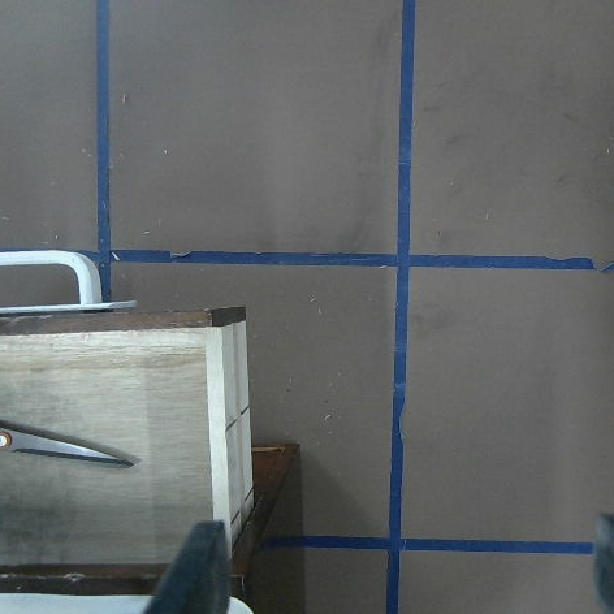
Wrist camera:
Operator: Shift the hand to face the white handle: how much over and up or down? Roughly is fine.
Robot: Left by 24 centimetres; up by 7 centimetres.
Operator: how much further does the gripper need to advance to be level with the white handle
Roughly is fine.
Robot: ~33 centimetres.
